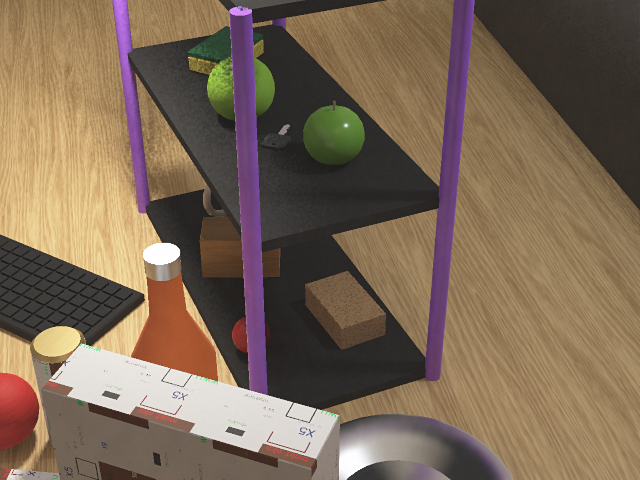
[request] distance camera point (569, 454)
[reply] about 107.2 cm
[request] Depth of point (367, 177) from the viewer?
[reply] about 105.6 cm
[request] distance from camera to the key seen at (277, 140)?
[reply] about 111.0 cm
[request] What's the spatial distance between the key seen at (277, 140) and point (367, 177)?
[reply] about 11.7 cm
